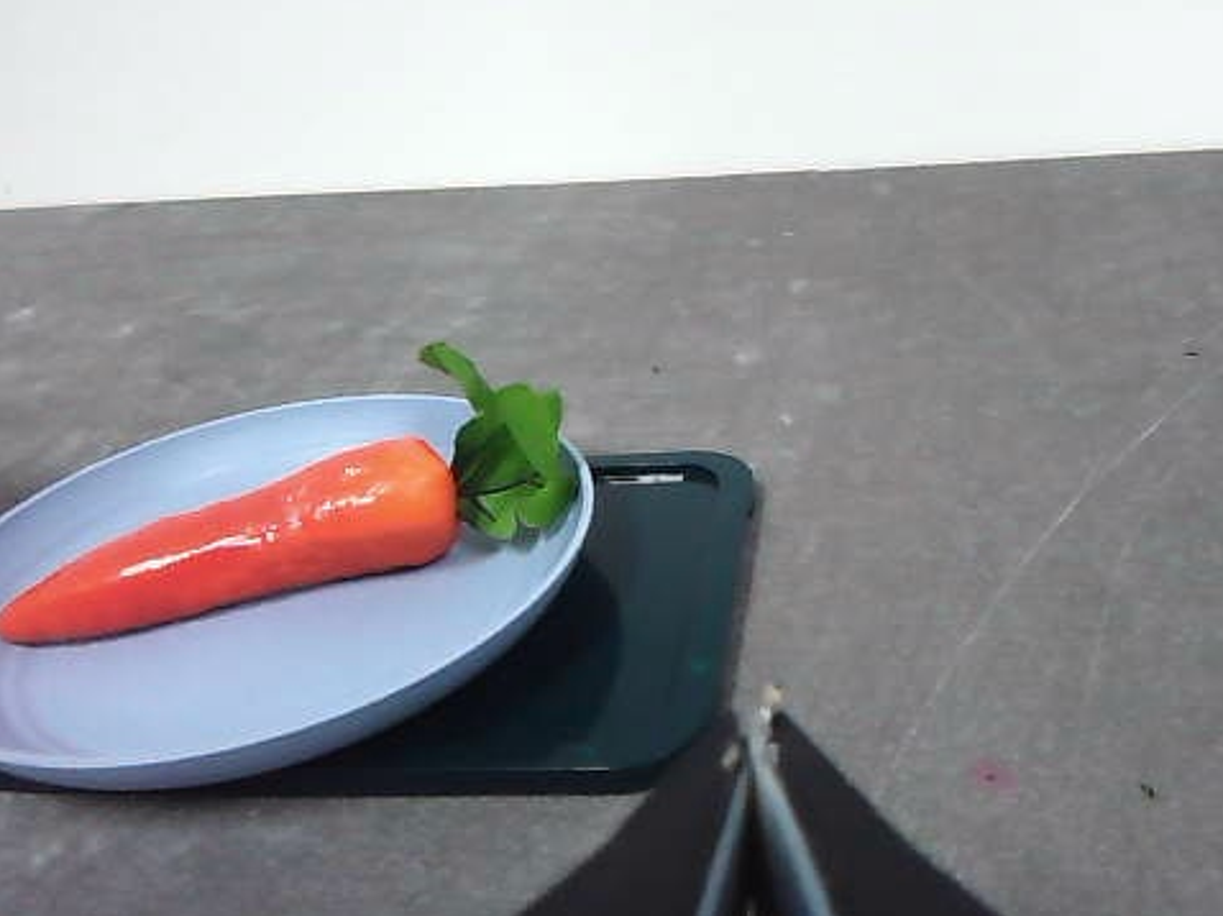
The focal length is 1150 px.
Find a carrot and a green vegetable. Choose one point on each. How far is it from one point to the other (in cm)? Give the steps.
Carrot: at (377, 507), depth: about 34.9 cm
Green vegetable: at (518, 484), depth: about 37.1 cm
Offset in the image plane: about 3.9 cm
Depth offset = 37.1 - 34.9 = 2.2 cm
Straight-line distance = sqrt(offset in the image plane^2 + depth offset^2) = sqrt(3.9^2 + 2.2^2) = 4.5 cm
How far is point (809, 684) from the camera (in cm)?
32.5
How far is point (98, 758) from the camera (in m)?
0.276
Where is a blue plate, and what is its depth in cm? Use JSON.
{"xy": [239, 689], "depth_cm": 32.9}
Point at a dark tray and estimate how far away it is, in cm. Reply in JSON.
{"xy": [615, 676], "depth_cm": 32.7}
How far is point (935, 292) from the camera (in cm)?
55.6
